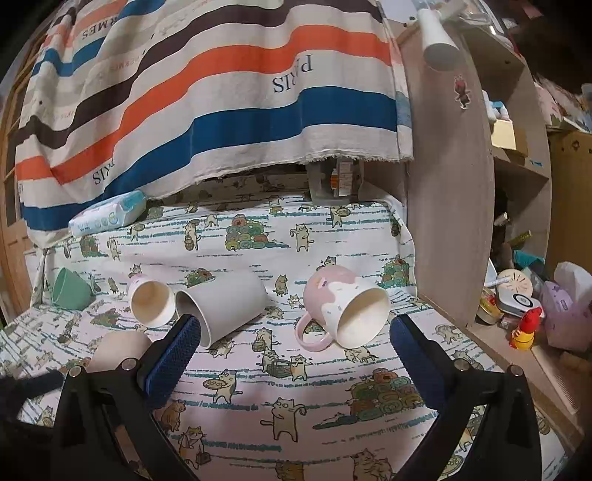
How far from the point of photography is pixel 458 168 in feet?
0.79

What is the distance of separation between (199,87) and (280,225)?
0.29 m

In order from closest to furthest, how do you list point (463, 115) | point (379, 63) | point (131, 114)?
point (463, 115), point (379, 63), point (131, 114)

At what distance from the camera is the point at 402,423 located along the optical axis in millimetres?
138

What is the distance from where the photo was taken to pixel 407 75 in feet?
0.93

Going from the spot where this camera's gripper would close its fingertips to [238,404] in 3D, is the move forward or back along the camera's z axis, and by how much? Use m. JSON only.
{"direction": "forward", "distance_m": 0.045}

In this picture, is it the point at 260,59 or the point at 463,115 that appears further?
the point at 260,59

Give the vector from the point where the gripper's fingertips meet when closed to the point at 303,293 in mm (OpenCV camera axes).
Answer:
(9, 21, 169)

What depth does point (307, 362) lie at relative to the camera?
238mm

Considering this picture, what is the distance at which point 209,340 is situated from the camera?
0.859 feet

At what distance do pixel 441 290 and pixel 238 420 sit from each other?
1.089 ft

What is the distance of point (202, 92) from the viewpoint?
29.2cm

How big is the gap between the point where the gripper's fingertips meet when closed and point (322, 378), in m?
0.13

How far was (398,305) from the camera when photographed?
0.34 meters

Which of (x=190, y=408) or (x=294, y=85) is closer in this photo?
(x=190, y=408)

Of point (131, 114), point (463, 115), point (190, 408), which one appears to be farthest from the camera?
point (131, 114)

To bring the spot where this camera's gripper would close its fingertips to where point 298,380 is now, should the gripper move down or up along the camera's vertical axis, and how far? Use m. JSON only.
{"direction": "down", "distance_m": 0.100}

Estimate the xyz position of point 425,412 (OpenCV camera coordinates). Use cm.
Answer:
(11.7, 14.7, 14.1)

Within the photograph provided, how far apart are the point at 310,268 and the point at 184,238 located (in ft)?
0.78

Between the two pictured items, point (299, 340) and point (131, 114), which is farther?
point (131, 114)

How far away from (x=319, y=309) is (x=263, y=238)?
0.18m

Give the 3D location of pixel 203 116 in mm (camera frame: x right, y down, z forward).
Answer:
(-152, -219, 304)

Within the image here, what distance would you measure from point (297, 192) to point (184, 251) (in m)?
0.27

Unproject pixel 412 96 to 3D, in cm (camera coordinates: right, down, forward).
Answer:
(20.4, -26.8, 29.2)

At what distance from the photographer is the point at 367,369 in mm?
214

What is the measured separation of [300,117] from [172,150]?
0.26 metres

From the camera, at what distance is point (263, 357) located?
0.800 feet
